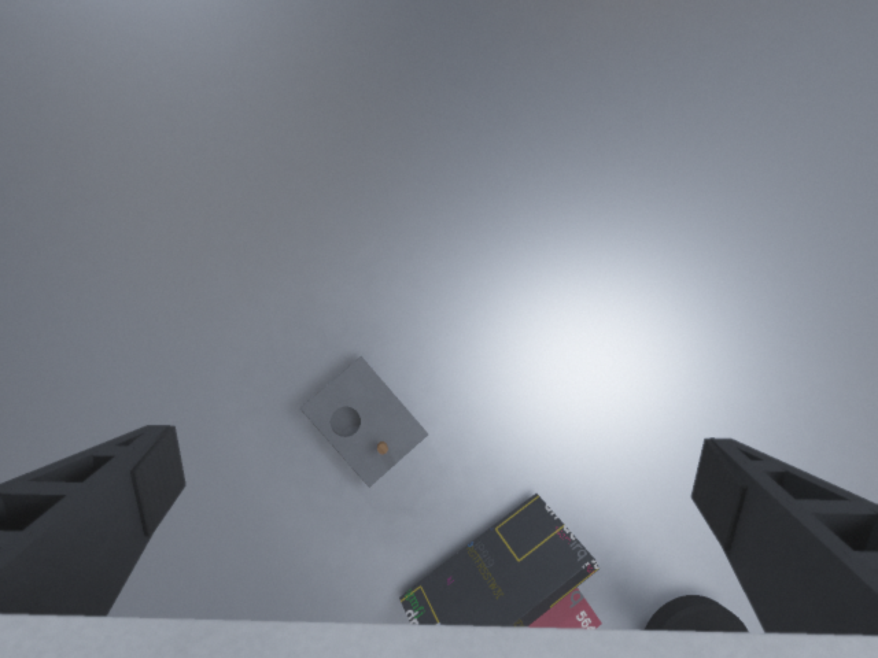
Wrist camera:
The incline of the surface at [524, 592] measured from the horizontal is 59 deg.
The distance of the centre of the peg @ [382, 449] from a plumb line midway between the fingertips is 0.05 meters.
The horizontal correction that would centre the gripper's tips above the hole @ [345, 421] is 0.04 meters.
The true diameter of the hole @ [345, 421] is 0.02 meters.
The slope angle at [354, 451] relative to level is 0 deg.
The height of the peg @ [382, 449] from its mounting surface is 0.01 meters.
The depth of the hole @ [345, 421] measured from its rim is 0.01 meters.
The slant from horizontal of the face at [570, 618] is 0 deg.
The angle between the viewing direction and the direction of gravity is 8 deg.
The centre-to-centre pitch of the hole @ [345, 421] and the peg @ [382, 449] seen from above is 0.03 meters.
